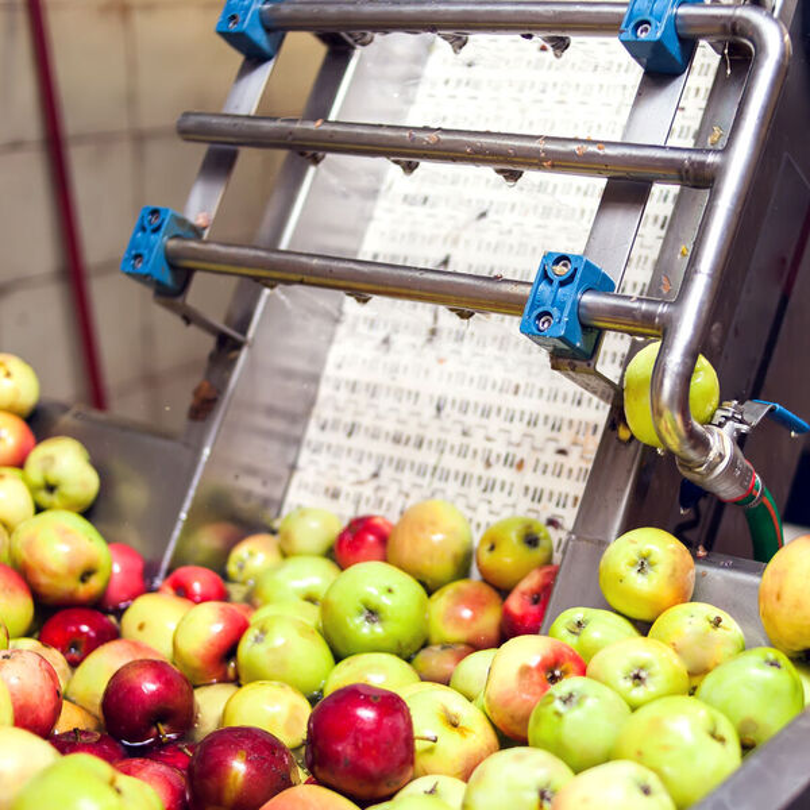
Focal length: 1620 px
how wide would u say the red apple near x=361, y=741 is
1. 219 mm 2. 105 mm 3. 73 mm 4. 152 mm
3.
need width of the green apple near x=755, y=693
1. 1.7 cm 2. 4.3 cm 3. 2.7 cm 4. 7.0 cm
4.
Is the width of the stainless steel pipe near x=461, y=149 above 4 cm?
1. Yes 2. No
2.
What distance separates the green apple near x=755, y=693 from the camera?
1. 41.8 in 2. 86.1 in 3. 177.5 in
1.
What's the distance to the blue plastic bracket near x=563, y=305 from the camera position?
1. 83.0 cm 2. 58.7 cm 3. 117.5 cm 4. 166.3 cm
3.
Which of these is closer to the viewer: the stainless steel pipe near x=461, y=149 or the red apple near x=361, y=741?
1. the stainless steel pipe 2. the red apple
2.
